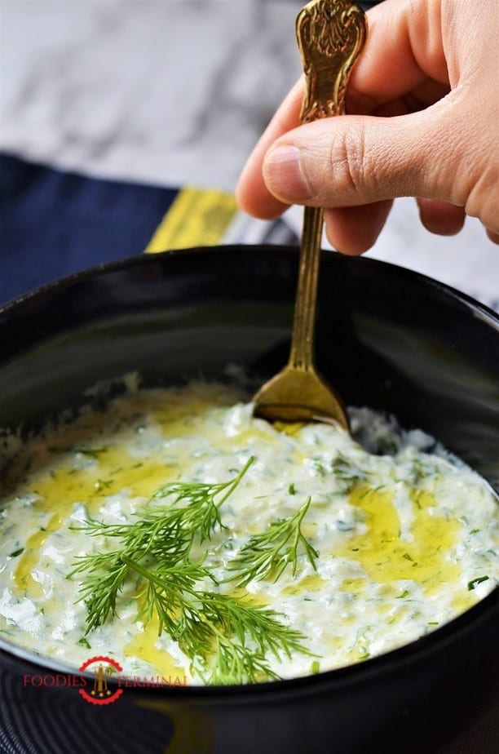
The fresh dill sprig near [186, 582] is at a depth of 39 centimeters.
